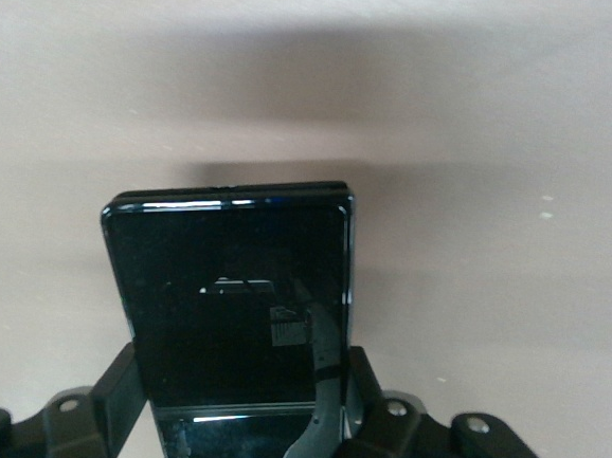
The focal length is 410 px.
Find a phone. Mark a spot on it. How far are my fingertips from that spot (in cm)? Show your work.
Where the fingertips would meet: at (248, 361), depth ≈ 16.4 cm
Phone: at (234, 276), depth ≈ 12.4 cm
Forward = object depth − fingertip depth = 12.4 − 16.4 = -4.0 cm
Right of the fingertips ≈ -0.2 cm
Down from the fingertips ≈ -4.0 cm
Total distance = √(forward² + right² + down²) = √((-4.0)² + (-0.2)² + (-4.0)²) = 5.7 cm
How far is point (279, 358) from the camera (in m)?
0.137
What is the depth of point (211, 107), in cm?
15.4
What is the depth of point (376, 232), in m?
0.166
